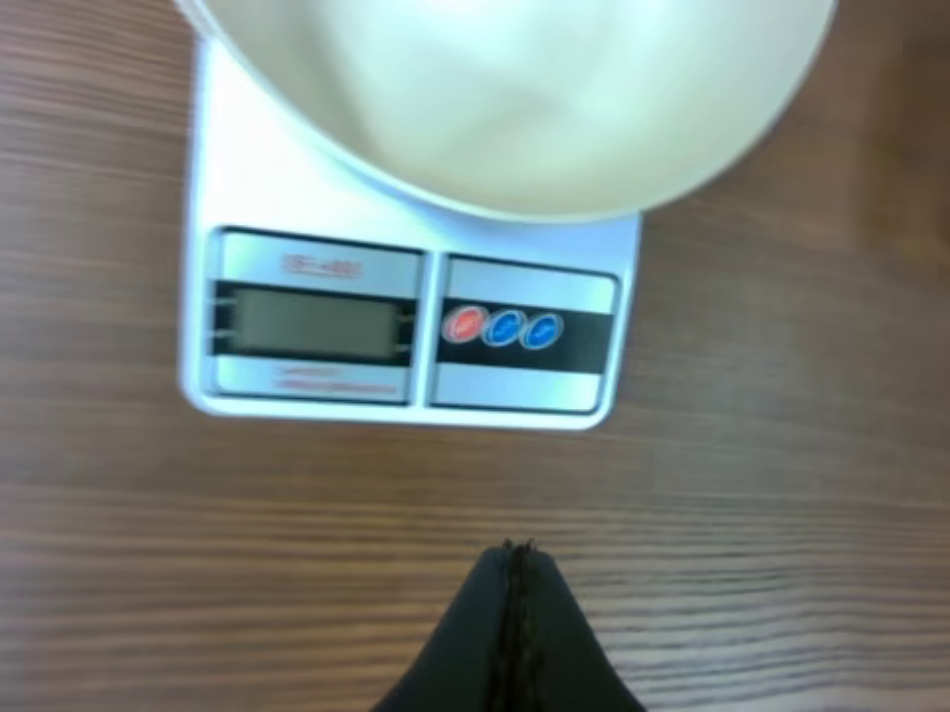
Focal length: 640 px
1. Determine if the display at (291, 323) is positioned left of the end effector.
Yes.
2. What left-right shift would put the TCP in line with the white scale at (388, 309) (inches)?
1.8 in to the left.
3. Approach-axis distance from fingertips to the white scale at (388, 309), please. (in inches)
5.3 in.
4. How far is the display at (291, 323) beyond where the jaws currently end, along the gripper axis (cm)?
12.4 cm.
